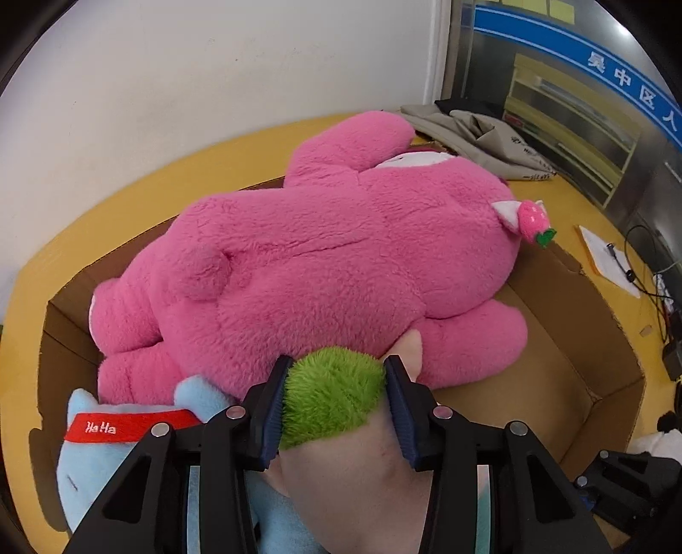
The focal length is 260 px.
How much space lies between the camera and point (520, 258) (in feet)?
0.703

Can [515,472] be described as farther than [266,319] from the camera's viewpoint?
No

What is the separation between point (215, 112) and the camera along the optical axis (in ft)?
1.371

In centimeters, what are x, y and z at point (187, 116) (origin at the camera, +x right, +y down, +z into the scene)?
(-31.3, -37.3, 38.9)

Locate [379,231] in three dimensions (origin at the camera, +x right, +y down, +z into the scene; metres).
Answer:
(0.023, -0.034, 0.138)

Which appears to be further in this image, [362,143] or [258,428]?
[362,143]

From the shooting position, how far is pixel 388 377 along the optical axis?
10.8 centimetres

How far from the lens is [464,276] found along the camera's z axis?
14.8 centimetres

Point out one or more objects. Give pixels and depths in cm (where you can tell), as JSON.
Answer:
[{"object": "counter", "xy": [127, 191], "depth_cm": 39.5}, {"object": "blue plush", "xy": [127, 426]}, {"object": "cardboard box", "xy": [597, 341]}, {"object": "big pink plush", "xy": [323, 255], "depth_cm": 12.2}, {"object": "white-and-black plush", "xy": [669, 445]}]

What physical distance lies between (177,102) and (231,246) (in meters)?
0.519

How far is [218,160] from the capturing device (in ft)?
1.385

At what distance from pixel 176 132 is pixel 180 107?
5.9 cm

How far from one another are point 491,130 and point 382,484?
0.541 meters

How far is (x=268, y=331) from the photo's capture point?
0.107 meters

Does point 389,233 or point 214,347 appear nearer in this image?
point 214,347

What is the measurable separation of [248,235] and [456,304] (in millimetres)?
132

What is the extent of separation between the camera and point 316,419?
91 millimetres

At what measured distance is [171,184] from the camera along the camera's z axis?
1.250ft
